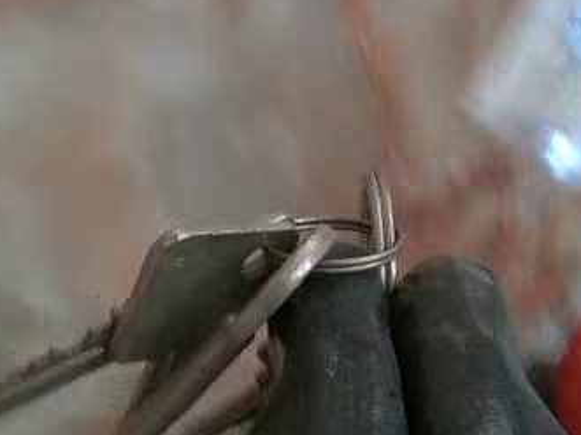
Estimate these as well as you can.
(1) What distance is the spot at pixel (225, 104) from the camera at?
(A) 22 cm
(B) 13 cm
(C) 8 cm
Solution: (A) 22 cm
(2) Report the depth value at the spot at pixel (167, 334).
(A) 9 cm
(B) 2 cm
(C) 4 cm
Solution: (A) 9 cm
(3) What's the depth of the spot at pixel (322, 327) in this frame?
(A) 8 cm
(B) 12 cm
(C) 18 cm
(D) 5 cm
Solution: (A) 8 cm
(4) The spot at pixel (227, 188) further away than the spot at pixel (515, 121)?
(A) Yes
(B) No
Solution: (B) No
(5) Tell me the distance between the camera and the spot at pixel (443, 397).
(A) 2 cm
(B) 3 cm
(C) 6 cm
Solution: (C) 6 cm
(6) How far away from the viewer does the spot at pixel (480, 311) sit?
(A) 5 cm
(B) 8 cm
(C) 22 cm
(D) 13 cm
Solution: (B) 8 cm
(7) How much is the distance from the spot at pixel (443, 397) to the spot at pixel (227, 188)?
(A) 7 cm
(B) 11 cm
(C) 30 cm
(D) 18 cm
Solution: (D) 18 cm
